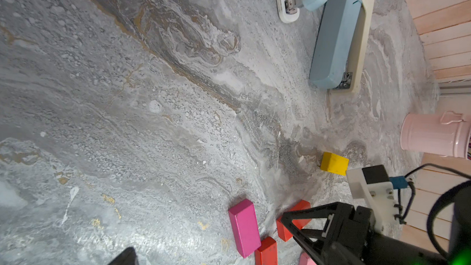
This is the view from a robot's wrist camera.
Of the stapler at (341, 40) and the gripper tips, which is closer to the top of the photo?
The stapler at (341, 40) is nearer the top of the photo than the gripper tips.

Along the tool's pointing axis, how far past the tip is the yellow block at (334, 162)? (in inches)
Something like 8 inches.

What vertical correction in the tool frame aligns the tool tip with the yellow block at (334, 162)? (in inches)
Move the gripper 3 inches down.

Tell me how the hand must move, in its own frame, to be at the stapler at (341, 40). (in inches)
You'd move 5 inches right, 3 inches up and 8 inches forward.

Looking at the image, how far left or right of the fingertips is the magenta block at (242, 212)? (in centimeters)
Should be 1 centimeter to the right.

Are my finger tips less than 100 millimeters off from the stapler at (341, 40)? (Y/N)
N

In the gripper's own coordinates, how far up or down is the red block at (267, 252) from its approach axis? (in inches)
The gripper should go 6 inches down.

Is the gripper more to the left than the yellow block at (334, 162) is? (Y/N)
Y

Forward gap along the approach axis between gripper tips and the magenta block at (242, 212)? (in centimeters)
Roughly 10 centimeters ahead of the tips.

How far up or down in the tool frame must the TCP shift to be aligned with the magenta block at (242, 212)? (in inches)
It's 3 inches down in the gripper's frame.

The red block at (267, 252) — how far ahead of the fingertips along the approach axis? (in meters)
0.10 meters in the pointing direction.

